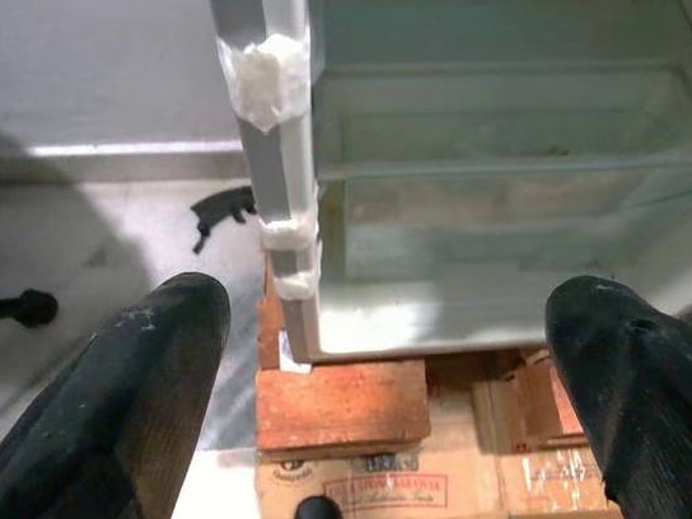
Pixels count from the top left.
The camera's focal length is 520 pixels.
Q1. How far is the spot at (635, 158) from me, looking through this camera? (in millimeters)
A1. Approx. 427 mm.

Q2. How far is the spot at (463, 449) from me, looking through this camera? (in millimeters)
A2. Approx. 745 mm.

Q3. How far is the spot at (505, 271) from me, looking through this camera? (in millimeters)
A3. Approx. 610 mm.

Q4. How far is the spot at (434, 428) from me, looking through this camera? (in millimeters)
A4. Approx. 756 mm.

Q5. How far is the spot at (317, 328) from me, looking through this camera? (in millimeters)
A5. Approx. 492 mm.

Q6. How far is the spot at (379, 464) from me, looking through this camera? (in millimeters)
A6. Approx. 731 mm.

